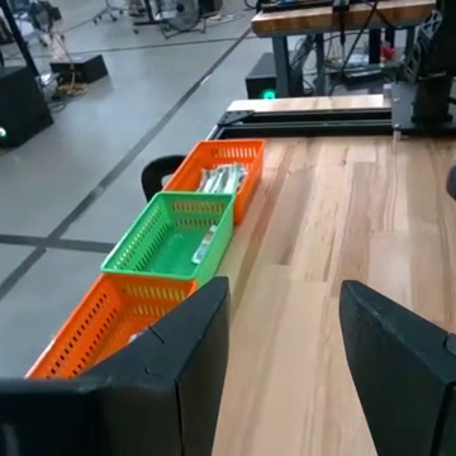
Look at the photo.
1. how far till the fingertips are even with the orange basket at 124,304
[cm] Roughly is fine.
Roughly 30 centimeters.
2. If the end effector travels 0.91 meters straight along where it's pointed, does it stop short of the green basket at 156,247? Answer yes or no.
No.
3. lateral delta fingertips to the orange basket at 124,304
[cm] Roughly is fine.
15 centimeters to the left.
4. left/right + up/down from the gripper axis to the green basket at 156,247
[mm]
139 millimeters to the left; 145 millimeters down.
